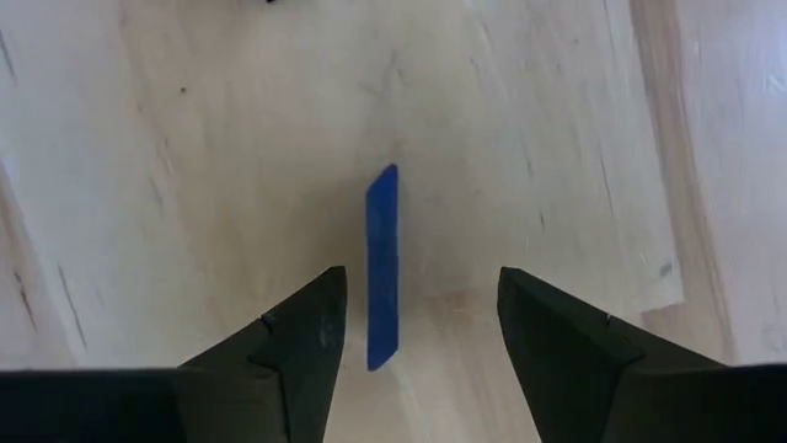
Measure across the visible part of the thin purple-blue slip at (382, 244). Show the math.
Physical size ≈ 5.2 cm
Edge pixels: (382, 174), (382, 364)
Size in the image = 364 − 174 = 190 px
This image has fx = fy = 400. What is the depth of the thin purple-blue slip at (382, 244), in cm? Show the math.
Depth = focal length × physical size ÷ size in the image = 400 × 5.2 ÷ 190 = 10.9 cm
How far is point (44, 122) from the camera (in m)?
0.11
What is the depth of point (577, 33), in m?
0.11
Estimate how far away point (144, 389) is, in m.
0.03
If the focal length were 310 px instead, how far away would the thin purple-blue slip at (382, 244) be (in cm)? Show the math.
Depth = focal length × physical size ÷ size in the image = 310 × 5.2 ÷ 190 = 8.5 cm
